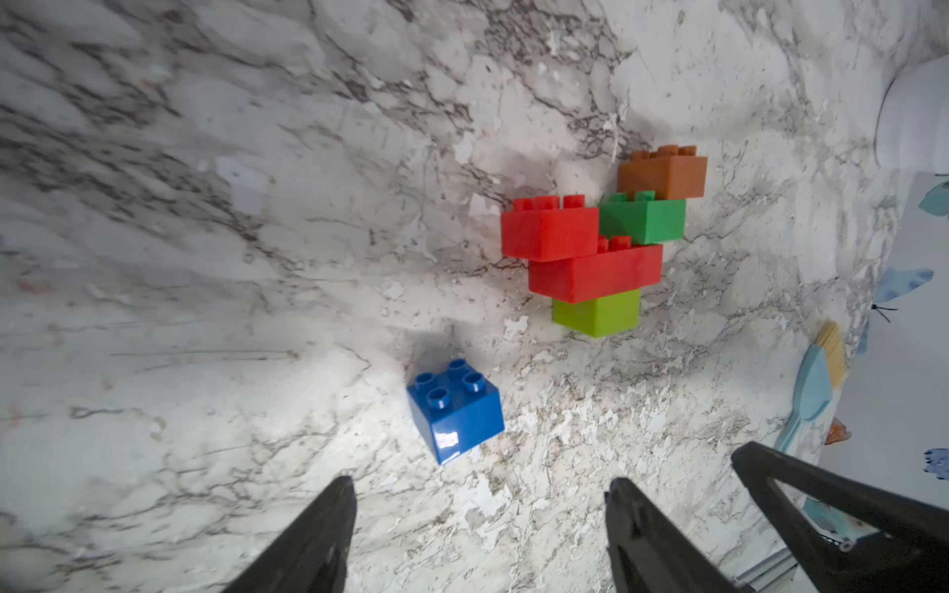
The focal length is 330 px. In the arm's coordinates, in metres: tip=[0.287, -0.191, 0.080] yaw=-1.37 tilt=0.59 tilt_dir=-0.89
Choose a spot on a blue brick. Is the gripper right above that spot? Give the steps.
Blue brick: pixel (452, 398)
Where the gripper would land: (425, 421)
Gap right in the image ~ 0.013 m
Gap up in the image ~ 0.004 m
Image right, in the arm's axes = (cos(yaw), sin(yaw)) = (cos(-1.37), sin(-1.37)) = (0.199, -0.980)
Image up, in the arm's axes = (-sin(yaw), cos(yaw)) = (0.980, 0.199)
Move = gap right * image right + gap up * image up = 0.013 * (0.199, -0.980) + 0.004 * (0.980, 0.199) = (0.007, -0.012) m
Target = tip + move = (0.287, -0.191) + (0.007, -0.012) = (0.294, -0.203) m
Distance to move = sqrt(0.007**2 + (-0.012)**2) = 0.014 m
Lined up (within 0.02 m)? 0.014 < 0.02, so yes
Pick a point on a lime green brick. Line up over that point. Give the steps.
Lime green brick: pixel (604, 316)
Where the gripper would land: (425, 421)
Gap right in the image ~ 0.089 m
Gap up in the image ~ 0.029 m
Image right, in the arm's axes = (cos(yaw), sin(yaw)) = (cos(-1.37), sin(-1.37)) = (0.199, -0.980)
Image up, in the arm's axes = (-sin(yaw), cos(yaw)) = (0.980, 0.199)
Move = gap right * image right + gap up * image up = 0.089 * (0.199, -0.980) + 0.029 * (0.980, 0.199) = (0.046, -0.081) m
Target = tip + move = (0.287, -0.191) + (0.046, -0.081) = (0.333, -0.272) m
Distance to move = sqrt(0.046**2 + (-0.081)**2) = 0.093 m
Lined up before moving (within 0.02 m)? 0.093 >= 0.02, so no
